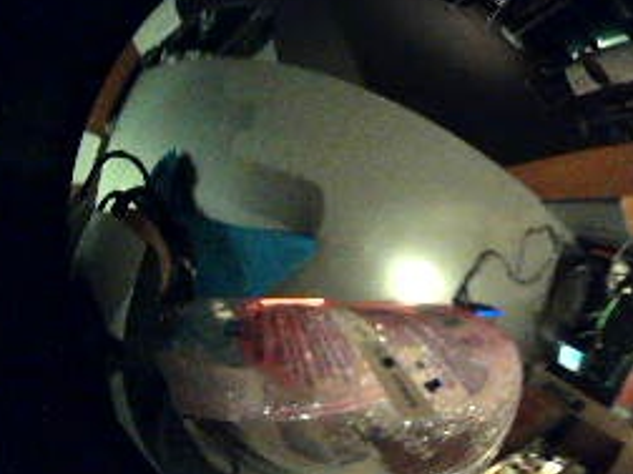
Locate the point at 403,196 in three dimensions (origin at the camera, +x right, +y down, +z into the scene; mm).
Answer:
(126, -60, 282)

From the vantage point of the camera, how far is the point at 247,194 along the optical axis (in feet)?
1.036

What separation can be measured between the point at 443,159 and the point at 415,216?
108 mm

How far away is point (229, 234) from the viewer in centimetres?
31.5

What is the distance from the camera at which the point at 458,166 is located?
263 millimetres

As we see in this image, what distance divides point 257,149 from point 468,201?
35.9cm

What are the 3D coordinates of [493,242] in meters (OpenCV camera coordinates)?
(0.307, 0.014, 0.268)

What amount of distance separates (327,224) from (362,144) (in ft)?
0.429

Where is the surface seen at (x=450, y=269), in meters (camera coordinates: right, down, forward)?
(0.215, 0.058, 0.284)

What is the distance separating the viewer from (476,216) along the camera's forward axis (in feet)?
0.891

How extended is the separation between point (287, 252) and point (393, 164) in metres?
0.201

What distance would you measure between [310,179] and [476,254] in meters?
0.305

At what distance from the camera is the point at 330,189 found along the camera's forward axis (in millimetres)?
298

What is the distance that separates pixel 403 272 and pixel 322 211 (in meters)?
0.153

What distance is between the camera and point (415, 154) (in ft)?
0.891

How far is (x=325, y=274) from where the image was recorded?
31.4 centimetres

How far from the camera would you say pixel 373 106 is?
10.80 inches

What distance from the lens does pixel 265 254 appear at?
304mm
